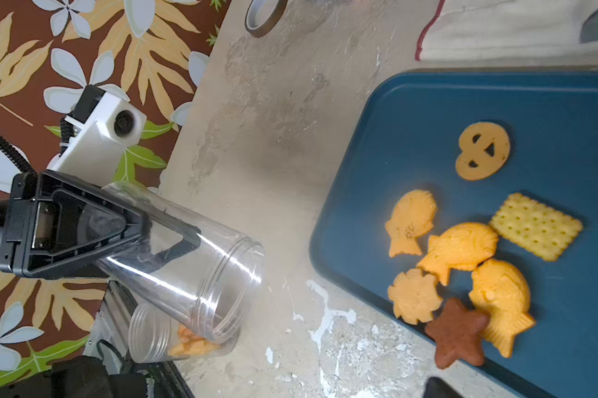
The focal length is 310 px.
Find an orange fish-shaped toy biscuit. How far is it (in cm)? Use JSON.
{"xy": [409, 229], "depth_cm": 28.5}
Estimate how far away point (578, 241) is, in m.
0.22
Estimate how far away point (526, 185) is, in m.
0.24
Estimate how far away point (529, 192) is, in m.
0.24
